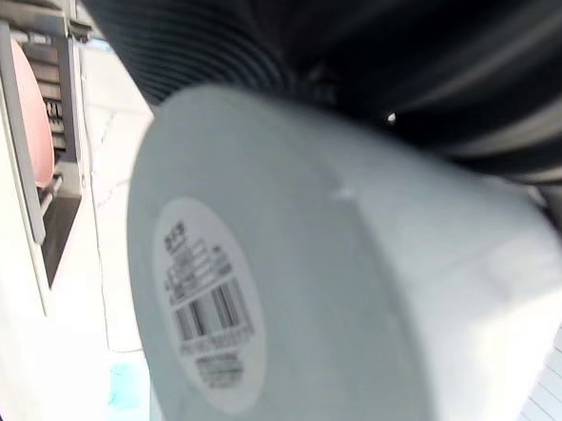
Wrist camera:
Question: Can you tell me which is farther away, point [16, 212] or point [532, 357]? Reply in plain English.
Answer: Point [16, 212] lies farther out.

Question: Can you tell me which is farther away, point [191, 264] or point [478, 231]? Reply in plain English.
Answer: Point [191, 264] lies farther out.

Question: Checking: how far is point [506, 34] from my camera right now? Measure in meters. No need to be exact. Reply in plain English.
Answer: 0.04 m, roughly.

